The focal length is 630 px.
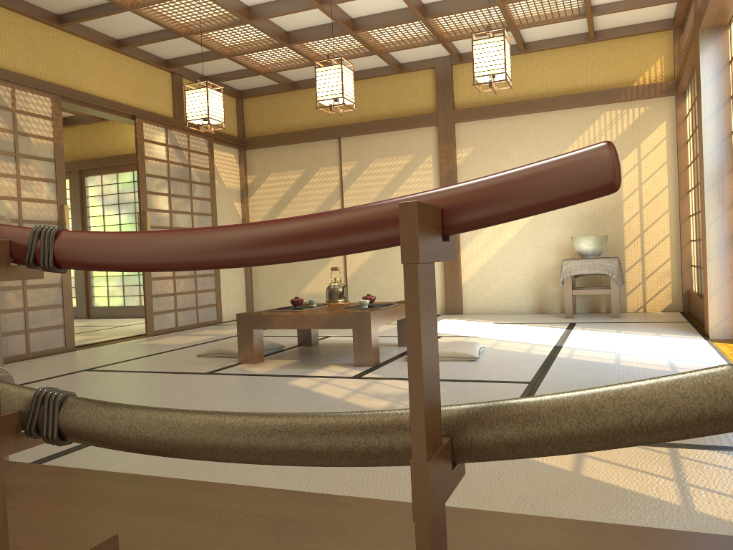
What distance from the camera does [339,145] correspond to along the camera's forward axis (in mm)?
7939

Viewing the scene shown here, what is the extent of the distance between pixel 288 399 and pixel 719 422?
2.69 metres

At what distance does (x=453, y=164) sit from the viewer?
7.33 meters

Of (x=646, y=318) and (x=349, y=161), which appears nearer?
(x=646, y=318)

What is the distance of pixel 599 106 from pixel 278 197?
13.2ft

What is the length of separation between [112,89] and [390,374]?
4452 millimetres

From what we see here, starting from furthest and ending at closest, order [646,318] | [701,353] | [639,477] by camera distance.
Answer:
1. [646,318]
2. [701,353]
3. [639,477]

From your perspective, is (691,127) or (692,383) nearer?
(692,383)

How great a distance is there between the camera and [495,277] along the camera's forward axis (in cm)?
728

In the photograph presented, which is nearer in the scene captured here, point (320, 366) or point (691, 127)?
point (320, 366)

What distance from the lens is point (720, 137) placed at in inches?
179

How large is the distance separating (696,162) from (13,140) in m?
5.92

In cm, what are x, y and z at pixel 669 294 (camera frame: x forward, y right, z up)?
(661, 316, -21)

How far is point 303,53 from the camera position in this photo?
6745 millimetres

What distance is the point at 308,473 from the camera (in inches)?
80.3

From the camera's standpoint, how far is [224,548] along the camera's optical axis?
123cm

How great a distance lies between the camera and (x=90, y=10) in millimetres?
5528

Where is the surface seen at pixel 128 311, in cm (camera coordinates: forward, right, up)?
(927, -348, -53)

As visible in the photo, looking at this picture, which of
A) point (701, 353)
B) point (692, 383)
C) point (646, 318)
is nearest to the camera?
point (692, 383)

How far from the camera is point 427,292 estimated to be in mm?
674

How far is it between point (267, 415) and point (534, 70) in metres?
6.95

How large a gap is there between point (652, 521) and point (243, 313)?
3.25 metres

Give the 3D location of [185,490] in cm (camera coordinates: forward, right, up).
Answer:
(157, -45, -53)
